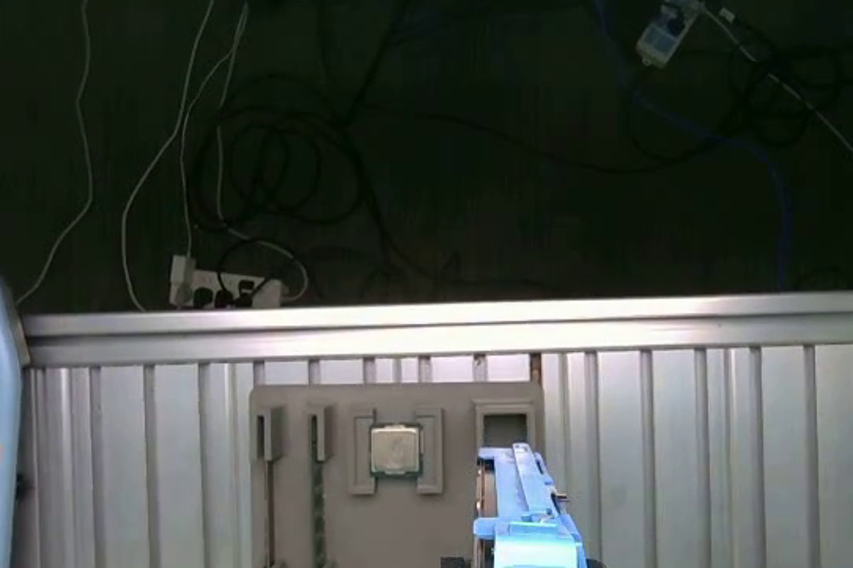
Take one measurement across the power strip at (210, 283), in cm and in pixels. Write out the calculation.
True span ≈ 22.1 cm
Opposite edges: (170, 280), (283, 289)
Apparent span = √((283 − 170)² + (289 − 280)²) = 113 px
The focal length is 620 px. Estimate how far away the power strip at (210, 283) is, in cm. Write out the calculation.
Distance = focal length × true span / apparent span = 620 × 22.1 / 113 = 121.3 cm
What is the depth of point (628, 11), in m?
1.292
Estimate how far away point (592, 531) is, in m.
0.450
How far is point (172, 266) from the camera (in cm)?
129.7
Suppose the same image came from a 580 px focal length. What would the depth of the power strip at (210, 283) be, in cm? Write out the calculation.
Distance = focal length × true span / apparent span = 580 × 22.1 / 113 = 113.4 cm
